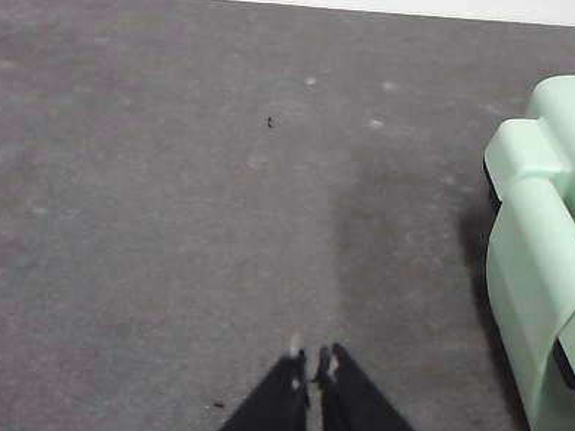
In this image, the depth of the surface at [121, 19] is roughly 61.8 centimetres.
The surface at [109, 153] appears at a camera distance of 41.1 centimetres.
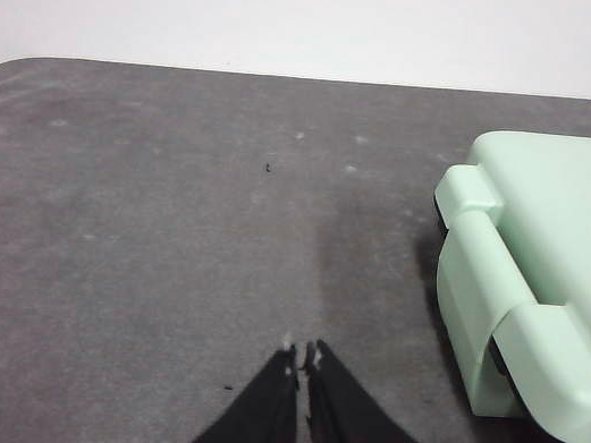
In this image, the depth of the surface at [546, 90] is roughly 70.7 centimetres.
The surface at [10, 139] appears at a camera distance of 46.9 centimetres.
